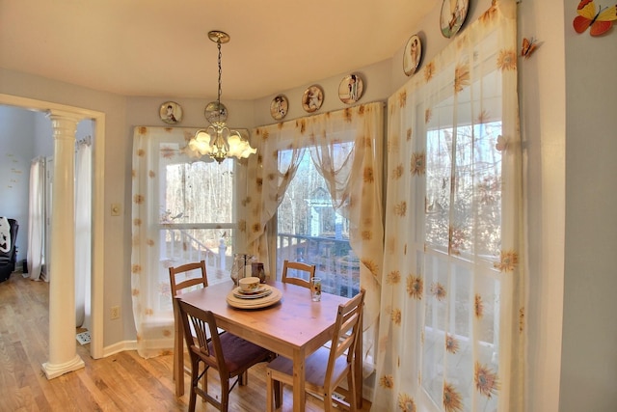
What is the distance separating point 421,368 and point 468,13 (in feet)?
5.47

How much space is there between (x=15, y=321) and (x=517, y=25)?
483 centimetres

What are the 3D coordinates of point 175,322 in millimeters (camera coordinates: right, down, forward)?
(-941, 828, 1982)

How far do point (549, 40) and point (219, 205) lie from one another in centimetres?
257

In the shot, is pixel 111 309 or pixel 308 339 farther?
pixel 111 309

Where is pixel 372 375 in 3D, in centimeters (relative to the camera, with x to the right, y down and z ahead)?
(46, 123, 203)

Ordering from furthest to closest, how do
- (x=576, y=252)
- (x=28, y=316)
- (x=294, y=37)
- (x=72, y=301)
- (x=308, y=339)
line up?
(x=28, y=316) → (x=72, y=301) → (x=294, y=37) → (x=308, y=339) → (x=576, y=252)

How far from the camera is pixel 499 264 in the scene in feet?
3.10

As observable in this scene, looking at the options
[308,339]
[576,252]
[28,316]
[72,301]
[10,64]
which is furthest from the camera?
[28,316]

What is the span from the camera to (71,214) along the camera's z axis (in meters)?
2.32

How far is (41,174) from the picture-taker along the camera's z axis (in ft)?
15.1

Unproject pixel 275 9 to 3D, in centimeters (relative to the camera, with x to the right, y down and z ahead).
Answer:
(-17, -98, 140)

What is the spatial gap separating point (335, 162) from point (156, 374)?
2232 millimetres

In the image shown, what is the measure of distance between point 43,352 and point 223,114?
270cm

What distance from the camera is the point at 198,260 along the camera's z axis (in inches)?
109

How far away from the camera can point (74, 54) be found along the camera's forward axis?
6.06ft

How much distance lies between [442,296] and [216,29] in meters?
1.84

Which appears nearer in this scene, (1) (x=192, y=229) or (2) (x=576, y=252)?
(2) (x=576, y=252)

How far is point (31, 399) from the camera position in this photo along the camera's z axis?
6.34 ft

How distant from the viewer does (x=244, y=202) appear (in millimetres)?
2797

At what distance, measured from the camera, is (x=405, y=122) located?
1.62 m

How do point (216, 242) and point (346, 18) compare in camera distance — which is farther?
point (216, 242)

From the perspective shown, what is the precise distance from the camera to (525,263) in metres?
0.88
